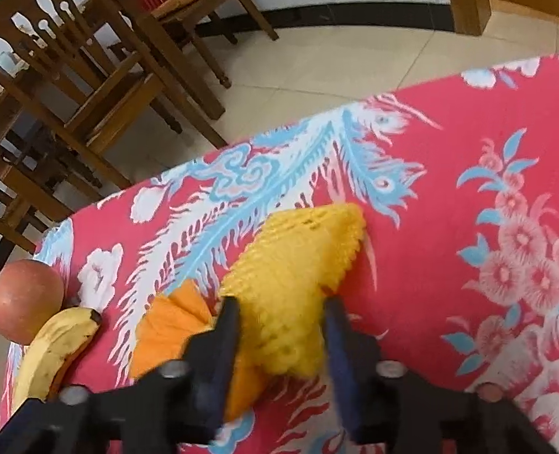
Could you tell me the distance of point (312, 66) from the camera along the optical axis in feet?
4.19

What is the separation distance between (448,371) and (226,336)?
3.41 inches

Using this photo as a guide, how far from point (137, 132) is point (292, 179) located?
171.3cm

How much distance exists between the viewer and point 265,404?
0.451 ft

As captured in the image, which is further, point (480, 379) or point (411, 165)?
point (411, 165)

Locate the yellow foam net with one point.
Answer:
(299,273)

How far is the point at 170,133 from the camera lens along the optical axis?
1480 mm

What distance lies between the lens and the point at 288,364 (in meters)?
0.12

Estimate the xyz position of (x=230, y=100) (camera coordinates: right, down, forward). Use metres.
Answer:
(-0.217, -0.554, 1.408)

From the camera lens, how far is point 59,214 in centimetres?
99.2

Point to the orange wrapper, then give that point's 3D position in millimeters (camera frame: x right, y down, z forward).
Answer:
(173, 327), at (-53, 50, 157)

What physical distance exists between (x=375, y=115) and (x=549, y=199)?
4.61 inches

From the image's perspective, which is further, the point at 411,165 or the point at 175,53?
the point at 175,53

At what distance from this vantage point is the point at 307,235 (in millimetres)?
147

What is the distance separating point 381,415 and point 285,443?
2.95 inches

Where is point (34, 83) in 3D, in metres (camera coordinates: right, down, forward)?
(-0.671, -0.388, 0.686)

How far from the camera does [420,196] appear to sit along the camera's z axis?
158 millimetres

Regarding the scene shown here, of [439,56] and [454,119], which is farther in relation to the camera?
[439,56]

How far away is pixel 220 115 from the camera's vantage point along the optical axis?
1352 mm
